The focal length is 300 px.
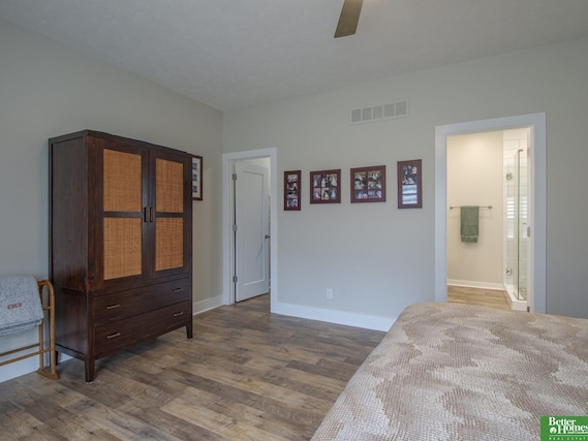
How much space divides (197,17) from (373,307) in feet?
10.2

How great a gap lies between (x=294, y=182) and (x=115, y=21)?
2.23m

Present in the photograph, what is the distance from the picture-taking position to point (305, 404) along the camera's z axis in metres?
1.97

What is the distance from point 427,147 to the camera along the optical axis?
9.97 feet

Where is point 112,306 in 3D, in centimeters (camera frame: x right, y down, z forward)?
(-143, 68, 246)

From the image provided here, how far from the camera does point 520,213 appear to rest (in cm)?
396

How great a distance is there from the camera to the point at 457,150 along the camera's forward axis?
17.0ft

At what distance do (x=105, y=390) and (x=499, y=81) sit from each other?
410cm

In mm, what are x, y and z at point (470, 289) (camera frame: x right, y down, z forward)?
(2953, 1154, 4972)

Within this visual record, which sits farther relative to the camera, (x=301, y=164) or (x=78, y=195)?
(x=301, y=164)

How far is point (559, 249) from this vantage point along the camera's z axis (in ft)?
8.40

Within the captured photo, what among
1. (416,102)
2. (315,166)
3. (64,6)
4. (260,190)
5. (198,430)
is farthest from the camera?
(260,190)

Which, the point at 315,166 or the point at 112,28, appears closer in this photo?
the point at 112,28

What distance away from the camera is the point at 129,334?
8.44ft

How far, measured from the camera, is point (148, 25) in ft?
7.86

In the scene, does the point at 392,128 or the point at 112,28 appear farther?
the point at 392,128

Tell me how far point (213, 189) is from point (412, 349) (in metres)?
3.50

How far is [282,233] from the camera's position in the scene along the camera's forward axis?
3.89 m

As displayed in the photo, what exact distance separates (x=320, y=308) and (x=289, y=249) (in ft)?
2.66

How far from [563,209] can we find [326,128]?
2418 millimetres

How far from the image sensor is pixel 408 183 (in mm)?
3106

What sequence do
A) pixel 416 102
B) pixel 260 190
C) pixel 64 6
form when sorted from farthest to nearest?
pixel 260 190 → pixel 416 102 → pixel 64 6

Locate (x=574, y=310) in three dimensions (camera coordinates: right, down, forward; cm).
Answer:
(240, 77, 252)
